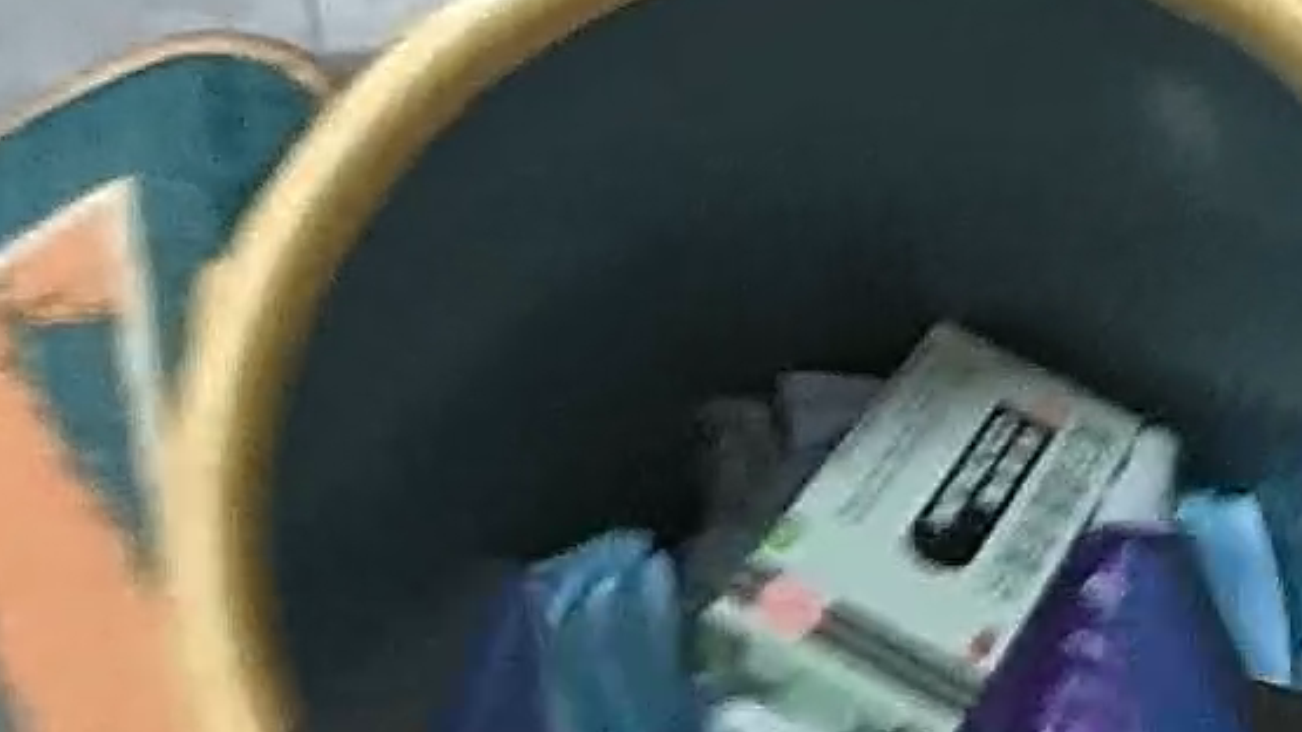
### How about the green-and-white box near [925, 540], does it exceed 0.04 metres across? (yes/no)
yes

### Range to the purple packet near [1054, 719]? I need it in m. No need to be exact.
Approximately 0.35 metres.

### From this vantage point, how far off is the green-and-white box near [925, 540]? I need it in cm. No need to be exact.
The depth is 38 centimetres.

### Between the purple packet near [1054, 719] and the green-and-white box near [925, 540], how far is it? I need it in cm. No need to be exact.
roughly 6 centimetres

